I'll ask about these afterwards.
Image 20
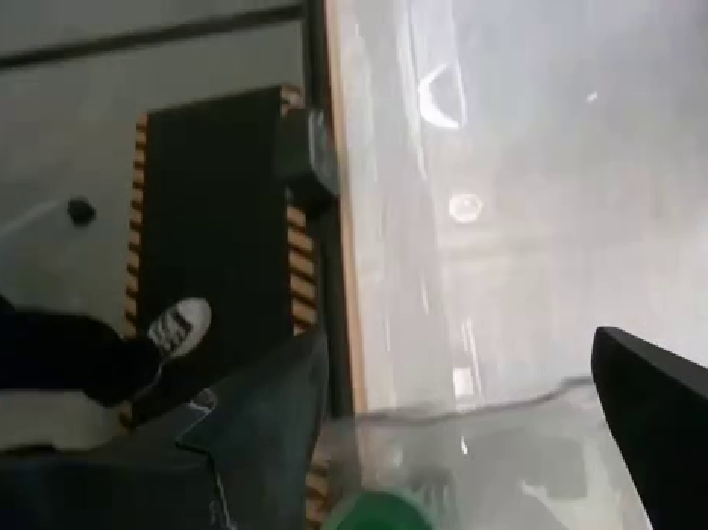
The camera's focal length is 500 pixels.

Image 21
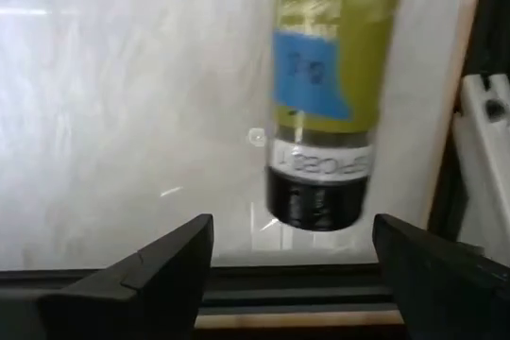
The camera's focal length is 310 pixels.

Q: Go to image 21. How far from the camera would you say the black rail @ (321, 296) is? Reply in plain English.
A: The depth is 181mm.
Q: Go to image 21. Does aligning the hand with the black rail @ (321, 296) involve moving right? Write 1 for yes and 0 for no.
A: 1
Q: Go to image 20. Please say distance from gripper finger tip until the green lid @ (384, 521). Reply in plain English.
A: About 107mm.
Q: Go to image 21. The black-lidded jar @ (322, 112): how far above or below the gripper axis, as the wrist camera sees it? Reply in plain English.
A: I'd say 39mm up.
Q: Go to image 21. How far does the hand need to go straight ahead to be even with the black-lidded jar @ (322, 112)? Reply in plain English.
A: 7mm.
